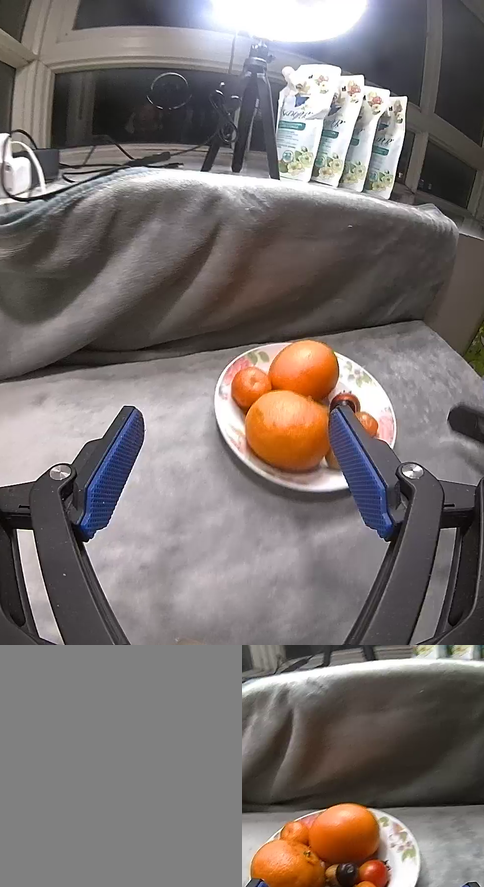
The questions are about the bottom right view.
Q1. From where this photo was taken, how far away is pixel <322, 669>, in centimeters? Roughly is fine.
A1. Maybe 31cm.

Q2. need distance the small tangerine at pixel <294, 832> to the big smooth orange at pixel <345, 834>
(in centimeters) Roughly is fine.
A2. About 6cm, straight-line.

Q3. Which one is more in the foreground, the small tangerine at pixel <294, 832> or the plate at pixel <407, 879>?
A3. The plate.

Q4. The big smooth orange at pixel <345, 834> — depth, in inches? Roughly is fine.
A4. Approximately 9in.

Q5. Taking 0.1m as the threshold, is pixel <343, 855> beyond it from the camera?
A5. Yes

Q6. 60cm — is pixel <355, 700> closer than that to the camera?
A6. Yes

